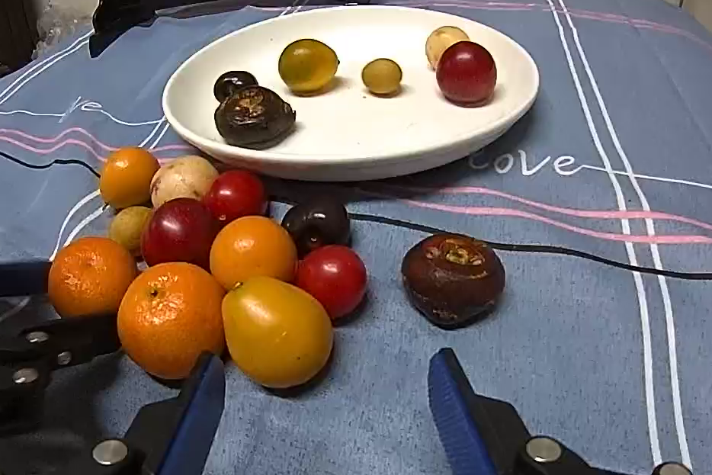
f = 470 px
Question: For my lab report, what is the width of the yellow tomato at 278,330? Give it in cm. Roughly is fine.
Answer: Around 4 cm.

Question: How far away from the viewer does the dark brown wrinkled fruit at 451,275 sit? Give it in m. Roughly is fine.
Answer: Around 0.17 m.

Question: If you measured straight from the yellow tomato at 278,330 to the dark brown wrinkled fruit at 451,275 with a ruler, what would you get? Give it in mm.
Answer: Around 69 mm.

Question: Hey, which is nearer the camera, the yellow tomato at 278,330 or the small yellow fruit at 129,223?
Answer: The yellow tomato.

